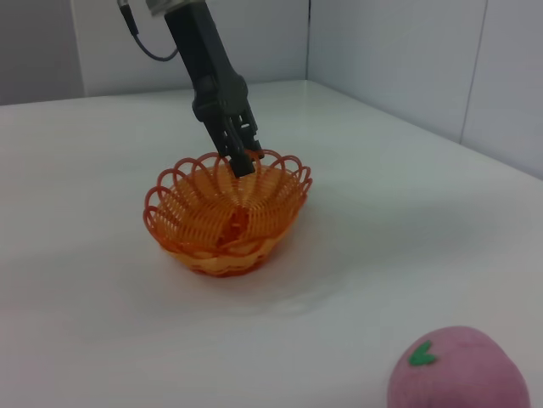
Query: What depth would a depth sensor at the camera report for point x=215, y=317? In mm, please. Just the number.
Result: 336
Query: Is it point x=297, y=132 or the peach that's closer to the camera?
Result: peach
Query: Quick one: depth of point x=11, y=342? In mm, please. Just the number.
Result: 311
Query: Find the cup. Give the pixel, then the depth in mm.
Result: not found
